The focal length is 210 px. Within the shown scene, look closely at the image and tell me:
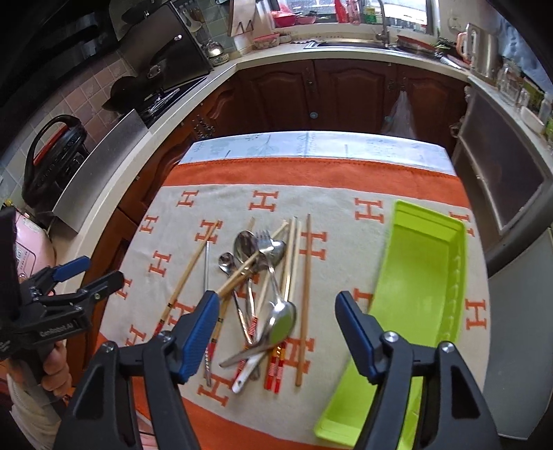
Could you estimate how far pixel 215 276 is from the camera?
30.6 centimetres

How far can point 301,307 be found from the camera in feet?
0.84

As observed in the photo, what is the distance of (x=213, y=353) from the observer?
9.73 inches

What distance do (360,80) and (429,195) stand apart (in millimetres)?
725

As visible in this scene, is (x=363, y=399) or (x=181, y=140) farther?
(x=181, y=140)

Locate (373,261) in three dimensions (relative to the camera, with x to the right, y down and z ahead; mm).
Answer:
(130, 30, 265)

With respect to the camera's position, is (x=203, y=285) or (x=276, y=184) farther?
(x=276, y=184)

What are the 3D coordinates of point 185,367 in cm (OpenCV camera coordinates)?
(-3.5, 5.0, 6.6)

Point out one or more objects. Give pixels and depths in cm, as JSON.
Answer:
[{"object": "cream-and-orange H-patterned cloth", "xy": [339, 204], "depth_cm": 32.1}, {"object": "long lime-green plastic tray", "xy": [423, 277], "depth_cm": 23.3}]

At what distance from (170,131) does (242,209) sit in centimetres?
37.9

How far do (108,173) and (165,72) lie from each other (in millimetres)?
501

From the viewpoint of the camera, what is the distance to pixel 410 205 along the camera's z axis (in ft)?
0.79

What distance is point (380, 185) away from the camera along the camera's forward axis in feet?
1.06

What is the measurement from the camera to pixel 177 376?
6.0cm

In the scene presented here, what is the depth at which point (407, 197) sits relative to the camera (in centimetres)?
29.9

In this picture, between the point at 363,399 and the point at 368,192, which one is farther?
the point at 368,192

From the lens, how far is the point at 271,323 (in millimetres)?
229

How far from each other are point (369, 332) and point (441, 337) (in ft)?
0.66
